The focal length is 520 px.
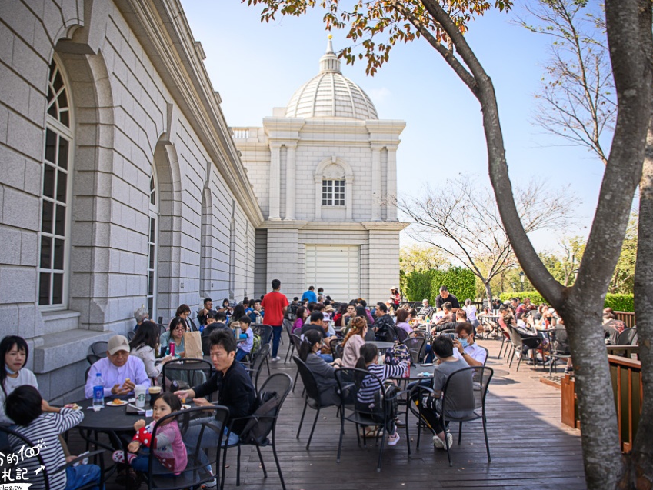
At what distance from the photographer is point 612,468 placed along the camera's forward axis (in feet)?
9.44

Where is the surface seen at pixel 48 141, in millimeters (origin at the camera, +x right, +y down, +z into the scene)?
(-3108, -1150, 5767)

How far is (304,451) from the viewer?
5587mm

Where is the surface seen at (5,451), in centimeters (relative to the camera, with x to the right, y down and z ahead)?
(-193, 124, 308)

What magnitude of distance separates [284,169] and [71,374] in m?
25.3

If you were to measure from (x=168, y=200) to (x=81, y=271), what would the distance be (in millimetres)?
4055

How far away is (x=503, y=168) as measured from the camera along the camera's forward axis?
340 centimetres

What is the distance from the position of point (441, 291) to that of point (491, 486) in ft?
33.2

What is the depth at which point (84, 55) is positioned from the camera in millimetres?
5931

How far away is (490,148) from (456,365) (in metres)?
2.90

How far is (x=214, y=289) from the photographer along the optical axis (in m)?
15.0

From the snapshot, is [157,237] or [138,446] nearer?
[138,446]

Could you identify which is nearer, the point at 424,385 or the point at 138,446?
the point at 138,446

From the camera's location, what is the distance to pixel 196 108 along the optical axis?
10.8 m

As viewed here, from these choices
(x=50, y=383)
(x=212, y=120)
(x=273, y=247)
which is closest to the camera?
(x=50, y=383)

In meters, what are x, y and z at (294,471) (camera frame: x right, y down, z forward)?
(-0.30, 2.18, 4.98)

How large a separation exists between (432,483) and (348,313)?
753 cm

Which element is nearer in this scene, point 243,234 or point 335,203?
point 243,234

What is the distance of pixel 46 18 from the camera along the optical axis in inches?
193

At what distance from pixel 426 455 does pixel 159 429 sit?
3152mm

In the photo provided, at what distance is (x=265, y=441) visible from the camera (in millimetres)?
4556

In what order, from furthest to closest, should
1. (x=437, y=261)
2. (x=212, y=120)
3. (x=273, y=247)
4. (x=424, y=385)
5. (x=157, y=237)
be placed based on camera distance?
1. (x=437, y=261)
2. (x=273, y=247)
3. (x=212, y=120)
4. (x=157, y=237)
5. (x=424, y=385)

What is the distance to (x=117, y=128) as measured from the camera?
6646 mm
